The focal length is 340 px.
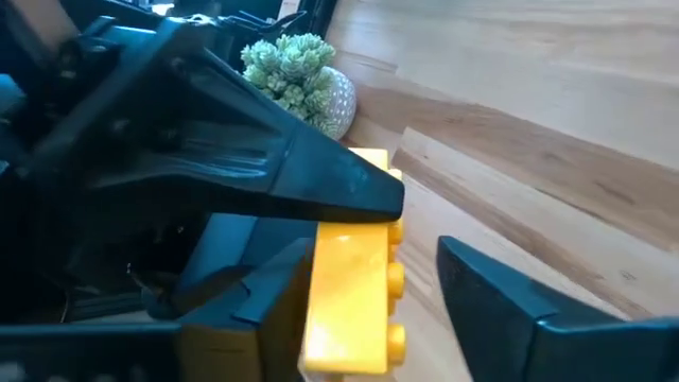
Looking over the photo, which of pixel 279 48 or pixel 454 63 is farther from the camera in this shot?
pixel 279 48

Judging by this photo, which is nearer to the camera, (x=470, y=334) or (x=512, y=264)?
(x=470, y=334)

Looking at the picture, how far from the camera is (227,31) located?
0.437 metres

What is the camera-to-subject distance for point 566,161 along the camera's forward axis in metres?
0.240

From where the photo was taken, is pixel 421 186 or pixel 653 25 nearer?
pixel 653 25

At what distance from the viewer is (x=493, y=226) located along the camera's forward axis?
0.908ft

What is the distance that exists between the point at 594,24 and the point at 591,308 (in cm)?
25.2

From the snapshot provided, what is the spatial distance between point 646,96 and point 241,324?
0.265 m

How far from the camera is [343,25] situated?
461 mm

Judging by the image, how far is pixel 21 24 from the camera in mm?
85

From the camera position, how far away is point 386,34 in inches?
15.47

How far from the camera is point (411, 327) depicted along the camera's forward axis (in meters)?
0.330

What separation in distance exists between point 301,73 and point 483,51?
17.1 centimetres

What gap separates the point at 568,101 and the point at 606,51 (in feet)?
0.120

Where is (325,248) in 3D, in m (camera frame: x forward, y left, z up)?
(0.091, 0.005, -0.015)

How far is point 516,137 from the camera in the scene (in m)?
0.269

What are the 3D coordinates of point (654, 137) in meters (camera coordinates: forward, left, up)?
(0.205, -0.185, 0.033)
